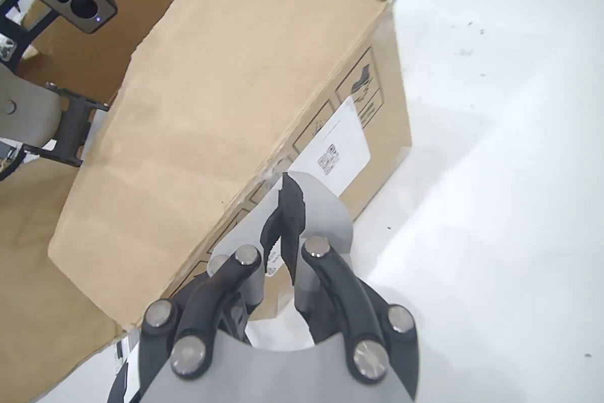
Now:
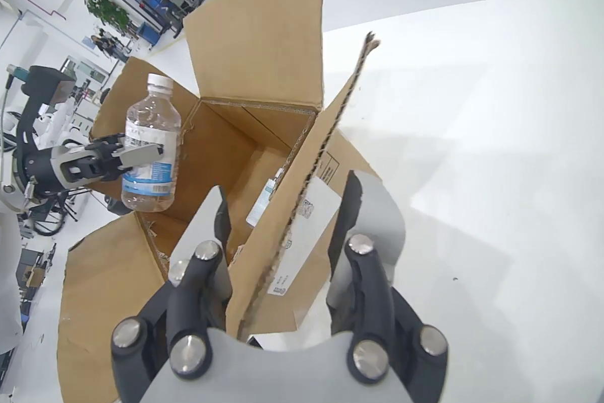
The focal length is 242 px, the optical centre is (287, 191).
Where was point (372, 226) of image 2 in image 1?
moved
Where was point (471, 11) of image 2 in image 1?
out of view
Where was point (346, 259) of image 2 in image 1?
on the gripper
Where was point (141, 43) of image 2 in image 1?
out of view
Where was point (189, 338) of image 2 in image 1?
on the gripper
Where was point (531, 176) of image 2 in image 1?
out of view
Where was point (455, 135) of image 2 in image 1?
out of view
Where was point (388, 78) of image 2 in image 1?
[530, 29]
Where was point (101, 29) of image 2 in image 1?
out of view
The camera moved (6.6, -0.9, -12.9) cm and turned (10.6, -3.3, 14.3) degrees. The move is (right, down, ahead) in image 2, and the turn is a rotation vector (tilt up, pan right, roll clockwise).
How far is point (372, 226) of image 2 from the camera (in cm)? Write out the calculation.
Same point in image 1: it moved, so can't triangulate
Estimated depth ≈ 8.8 cm
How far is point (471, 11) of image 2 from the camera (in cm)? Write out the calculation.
Same point in image 1: out of view, so can't triangulate
Estimated depth ≈ 32.0 cm
